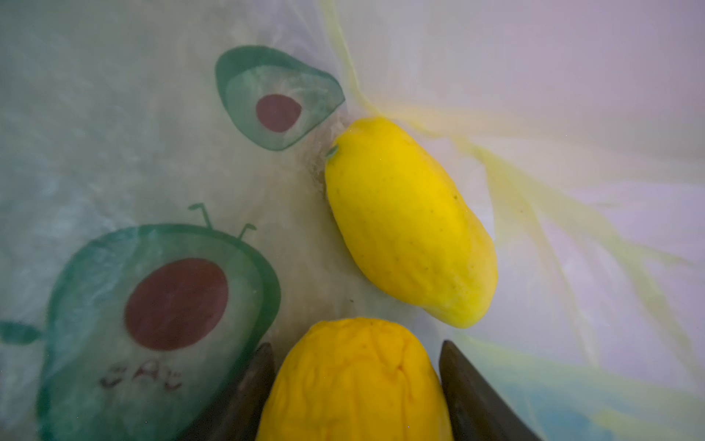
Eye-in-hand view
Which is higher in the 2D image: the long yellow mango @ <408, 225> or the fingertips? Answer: the long yellow mango @ <408, 225>
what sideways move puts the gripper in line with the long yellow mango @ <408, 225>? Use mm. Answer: right: 20
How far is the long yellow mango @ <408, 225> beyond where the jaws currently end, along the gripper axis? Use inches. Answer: 0.6
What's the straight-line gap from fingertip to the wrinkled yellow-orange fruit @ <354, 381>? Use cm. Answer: 3.0
